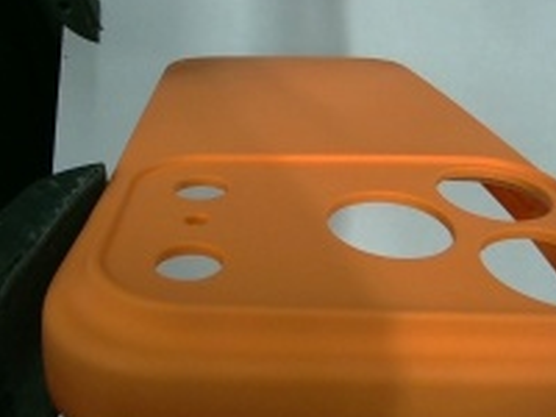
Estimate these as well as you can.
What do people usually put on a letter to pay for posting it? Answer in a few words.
A postage stamp

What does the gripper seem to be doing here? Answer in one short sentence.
It seems to be handling or reaching for a phone case.

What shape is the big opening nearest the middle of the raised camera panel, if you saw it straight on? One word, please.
Circle

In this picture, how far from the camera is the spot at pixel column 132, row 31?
23.0 centimetres

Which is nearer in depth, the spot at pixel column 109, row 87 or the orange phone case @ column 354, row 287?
the orange phone case @ column 354, row 287

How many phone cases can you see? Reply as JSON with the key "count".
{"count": 1}

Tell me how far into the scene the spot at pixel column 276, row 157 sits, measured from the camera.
9.0 centimetres

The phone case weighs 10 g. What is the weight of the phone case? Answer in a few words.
10 g

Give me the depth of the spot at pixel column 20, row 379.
6.6 centimetres

